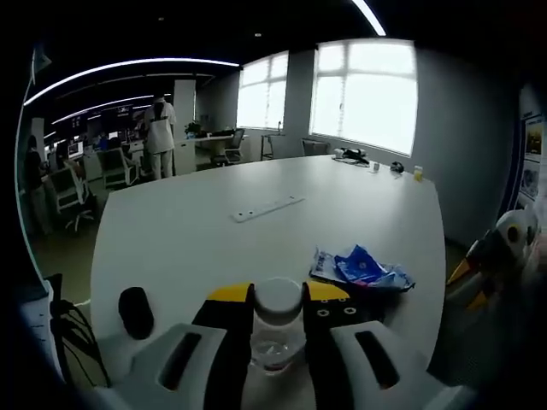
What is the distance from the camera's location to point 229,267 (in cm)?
34.5

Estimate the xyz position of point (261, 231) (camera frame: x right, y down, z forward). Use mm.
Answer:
(-43, 75, 478)

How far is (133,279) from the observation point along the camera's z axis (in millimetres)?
258

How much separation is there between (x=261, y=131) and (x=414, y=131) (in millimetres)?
3130

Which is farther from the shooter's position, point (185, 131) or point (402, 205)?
point (185, 131)

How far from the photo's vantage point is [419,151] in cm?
177.0

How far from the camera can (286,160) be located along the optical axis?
4.458 ft

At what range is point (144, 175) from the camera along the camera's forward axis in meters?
2.295

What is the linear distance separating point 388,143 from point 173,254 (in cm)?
269.6

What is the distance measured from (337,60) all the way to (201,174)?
289.6 cm

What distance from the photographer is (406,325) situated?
206mm

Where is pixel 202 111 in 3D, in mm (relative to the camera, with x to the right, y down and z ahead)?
(-2811, -3399, 5628)

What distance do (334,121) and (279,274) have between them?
2.890 metres

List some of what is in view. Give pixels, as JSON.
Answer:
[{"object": "bottle", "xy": [278, 329]}]

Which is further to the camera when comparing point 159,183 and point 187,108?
point 187,108

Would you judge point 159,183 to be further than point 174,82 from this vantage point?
No

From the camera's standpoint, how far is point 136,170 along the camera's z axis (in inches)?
80.35

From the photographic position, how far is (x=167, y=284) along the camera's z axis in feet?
0.905
